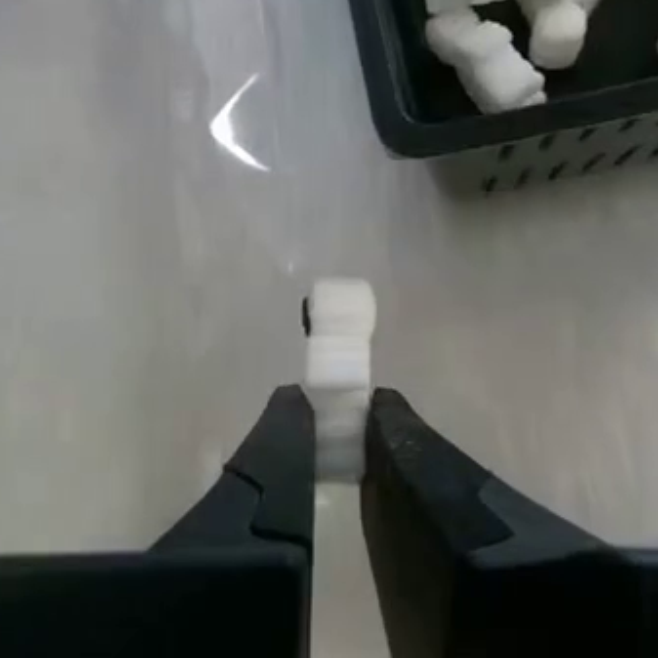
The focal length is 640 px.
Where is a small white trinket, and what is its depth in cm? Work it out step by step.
Location: (338, 344)
Opposite edges: (336, 481), (341, 278)
Apparent span = sqrt((341 - 336)^2 + (481 - 278)^2) = 203 px
Actual span ≈ 3.4 cm
Distance from the camera = focal length * actual span / apparent span = 640 * 3.4 / 203 = 10.7 cm
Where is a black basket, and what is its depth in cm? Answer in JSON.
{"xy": [592, 110], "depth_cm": 9.4}
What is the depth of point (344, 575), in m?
0.134
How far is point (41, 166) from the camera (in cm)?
17.5
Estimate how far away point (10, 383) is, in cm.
16.0
